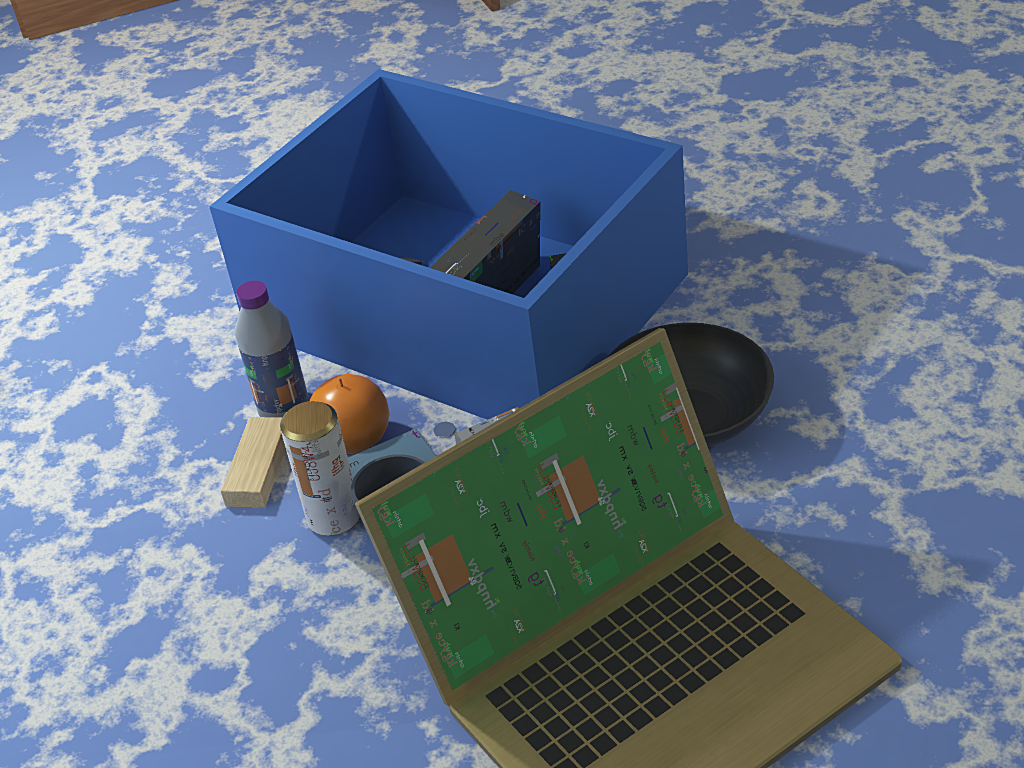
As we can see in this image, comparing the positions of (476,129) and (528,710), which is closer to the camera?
(528,710)

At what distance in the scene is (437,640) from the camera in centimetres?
131.3

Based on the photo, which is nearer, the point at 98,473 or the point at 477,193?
the point at 98,473

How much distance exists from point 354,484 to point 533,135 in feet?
1.661

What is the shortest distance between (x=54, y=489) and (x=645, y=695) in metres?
0.663

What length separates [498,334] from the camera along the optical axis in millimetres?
1507

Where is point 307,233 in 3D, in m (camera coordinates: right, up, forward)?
(-0.207, 0.153, 1.591)

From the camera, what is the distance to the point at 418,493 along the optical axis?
4.230 ft

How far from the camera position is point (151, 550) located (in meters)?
1.517

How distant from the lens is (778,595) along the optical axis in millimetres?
1374

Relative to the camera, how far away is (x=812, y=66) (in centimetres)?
204.6

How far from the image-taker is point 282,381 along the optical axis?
1.600m

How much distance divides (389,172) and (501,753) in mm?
829

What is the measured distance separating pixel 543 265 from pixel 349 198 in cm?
24.4

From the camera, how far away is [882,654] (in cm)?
131.6

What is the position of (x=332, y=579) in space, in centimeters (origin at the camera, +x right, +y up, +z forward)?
(-16.7, -18.2, 146.3)
